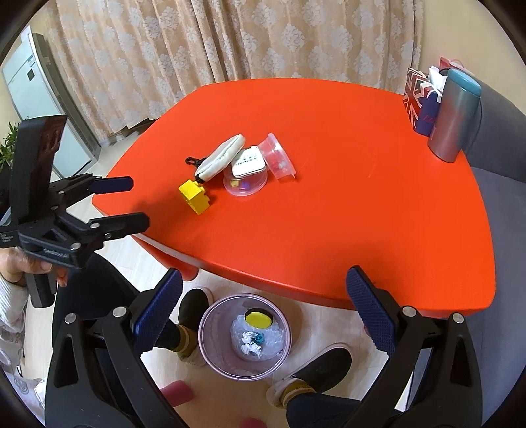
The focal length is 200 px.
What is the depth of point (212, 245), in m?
0.222
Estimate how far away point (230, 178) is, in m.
0.244
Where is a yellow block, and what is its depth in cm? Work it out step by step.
Pixel: (192, 192)
Edges: (185, 182), (206, 209)
Size in the image = √((206 - 185)² + (209 - 182)²) = 34 px
Real size ≈ 4.3 cm
Distance from the camera = focal length × real size / size in the image = 200 × 4.3 / 34 = 25.3 cm
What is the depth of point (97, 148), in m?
1.579
